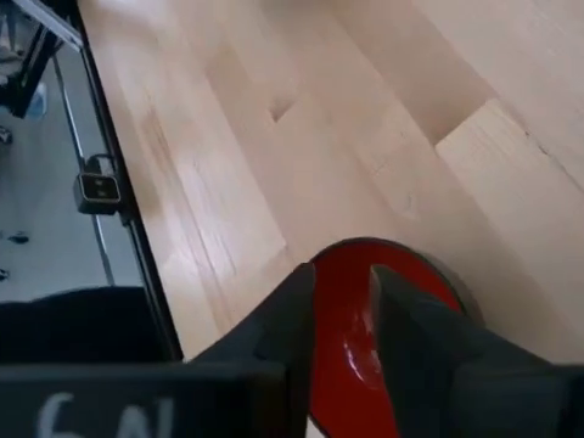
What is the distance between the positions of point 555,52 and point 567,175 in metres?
0.07

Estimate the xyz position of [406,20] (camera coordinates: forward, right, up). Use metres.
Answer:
(0.268, 0.080, 0.138)

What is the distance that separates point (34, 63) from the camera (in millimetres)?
780

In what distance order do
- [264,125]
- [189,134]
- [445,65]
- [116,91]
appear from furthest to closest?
[116,91] > [189,134] > [264,125] > [445,65]

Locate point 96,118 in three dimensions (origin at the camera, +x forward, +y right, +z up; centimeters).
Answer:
(60.7, -29.5, 15.2)

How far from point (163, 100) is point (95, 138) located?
0.19 m

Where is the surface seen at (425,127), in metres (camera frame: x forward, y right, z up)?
(0.254, 0.088, 0.060)

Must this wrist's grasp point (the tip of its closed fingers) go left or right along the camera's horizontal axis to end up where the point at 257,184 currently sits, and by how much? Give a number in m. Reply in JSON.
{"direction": "left", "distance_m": 0.047}

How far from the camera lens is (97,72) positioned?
62.6 cm

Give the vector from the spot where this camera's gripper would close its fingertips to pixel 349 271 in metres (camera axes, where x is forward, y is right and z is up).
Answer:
(0.113, 0.017, -0.012)

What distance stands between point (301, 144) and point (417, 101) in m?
0.10

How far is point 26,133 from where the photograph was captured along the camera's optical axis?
370.0cm

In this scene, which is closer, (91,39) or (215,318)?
(215,318)

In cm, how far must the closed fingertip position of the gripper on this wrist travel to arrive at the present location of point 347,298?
12.3

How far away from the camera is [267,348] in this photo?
0.199 ft

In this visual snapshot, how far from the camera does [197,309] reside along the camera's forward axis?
0.41m

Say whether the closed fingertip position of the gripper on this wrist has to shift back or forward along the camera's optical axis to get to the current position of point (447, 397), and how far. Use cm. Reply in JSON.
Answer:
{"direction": "back", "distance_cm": 4.7}

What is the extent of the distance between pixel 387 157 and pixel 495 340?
22.0 centimetres

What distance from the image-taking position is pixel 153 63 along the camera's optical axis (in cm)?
50.7

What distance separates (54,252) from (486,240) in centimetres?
341.6

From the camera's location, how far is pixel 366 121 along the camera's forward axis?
285mm

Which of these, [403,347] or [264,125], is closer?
[403,347]

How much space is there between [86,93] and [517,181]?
64.6cm

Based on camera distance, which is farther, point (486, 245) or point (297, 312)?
point (486, 245)

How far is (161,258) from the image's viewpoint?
0.46 metres

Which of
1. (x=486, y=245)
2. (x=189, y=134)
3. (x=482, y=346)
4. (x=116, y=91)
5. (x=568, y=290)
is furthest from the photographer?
(x=116, y=91)

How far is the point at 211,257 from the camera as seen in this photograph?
15.63 inches
